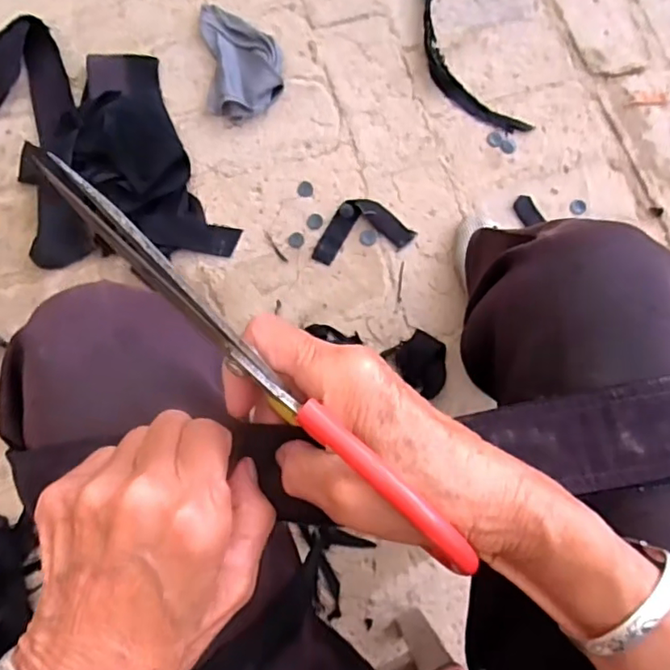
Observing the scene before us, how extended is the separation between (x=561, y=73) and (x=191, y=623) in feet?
2.89

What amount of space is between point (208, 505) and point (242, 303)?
1.877 ft

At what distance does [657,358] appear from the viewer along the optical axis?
0.944 feet

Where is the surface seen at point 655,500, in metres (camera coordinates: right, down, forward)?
(0.155, 0.081, 0.284)

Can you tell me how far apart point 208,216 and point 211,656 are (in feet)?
2.00

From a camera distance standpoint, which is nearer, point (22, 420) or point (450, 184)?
point (22, 420)

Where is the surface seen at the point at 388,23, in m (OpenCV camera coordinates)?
(0.079, -0.457, 0.859)

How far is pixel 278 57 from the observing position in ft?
2.67

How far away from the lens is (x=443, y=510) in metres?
0.22

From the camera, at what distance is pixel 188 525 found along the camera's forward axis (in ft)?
0.69

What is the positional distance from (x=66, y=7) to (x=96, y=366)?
0.82 m

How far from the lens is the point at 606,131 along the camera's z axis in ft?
2.73

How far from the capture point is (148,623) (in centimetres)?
21.5

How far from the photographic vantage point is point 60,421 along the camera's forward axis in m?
0.29

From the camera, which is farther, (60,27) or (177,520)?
(60,27)

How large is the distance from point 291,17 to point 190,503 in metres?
0.84

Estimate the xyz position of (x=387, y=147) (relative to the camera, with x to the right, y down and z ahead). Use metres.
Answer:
(0.074, -0.263, 0.820)

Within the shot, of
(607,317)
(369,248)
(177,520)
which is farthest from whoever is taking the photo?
(369,248)

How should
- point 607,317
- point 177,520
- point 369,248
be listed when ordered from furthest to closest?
point 369,248 > point 607,317 > point 177,520

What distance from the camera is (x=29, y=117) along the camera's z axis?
0.83 meters

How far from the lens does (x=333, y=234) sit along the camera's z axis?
2.579 ft

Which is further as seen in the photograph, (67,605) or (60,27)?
(60,27)

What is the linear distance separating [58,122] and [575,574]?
855 millimetres
